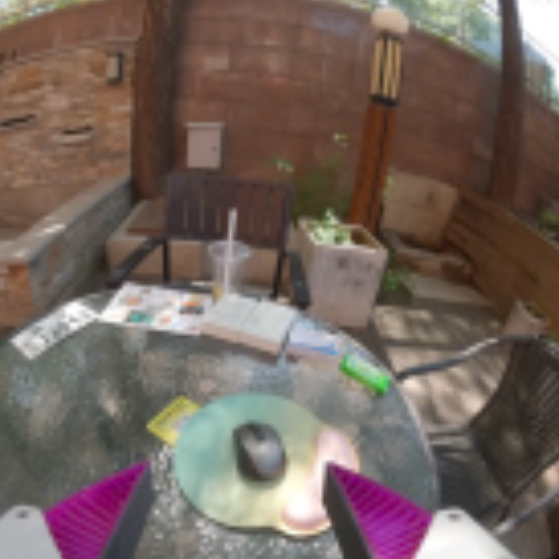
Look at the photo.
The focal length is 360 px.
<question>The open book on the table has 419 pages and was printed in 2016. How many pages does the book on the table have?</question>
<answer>419 pages</answer>
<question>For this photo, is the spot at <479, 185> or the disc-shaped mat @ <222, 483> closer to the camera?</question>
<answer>It looks like the disc-shaped mat @ <222, 483> is nearer.</answer>
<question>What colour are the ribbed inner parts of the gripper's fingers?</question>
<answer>They are bright magenta.</answer>
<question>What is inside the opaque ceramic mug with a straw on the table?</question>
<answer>It's a clear plastic cup, not a ceramic mug.</answer>
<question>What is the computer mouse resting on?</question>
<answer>A mouse pad</answer>
